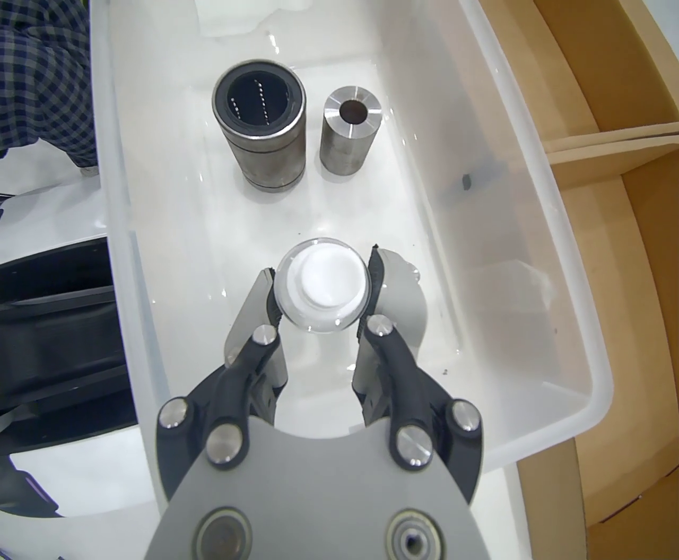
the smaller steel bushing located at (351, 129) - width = 36 mm
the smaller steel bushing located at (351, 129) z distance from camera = 160 mm
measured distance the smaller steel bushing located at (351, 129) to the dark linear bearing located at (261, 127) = 57 mm
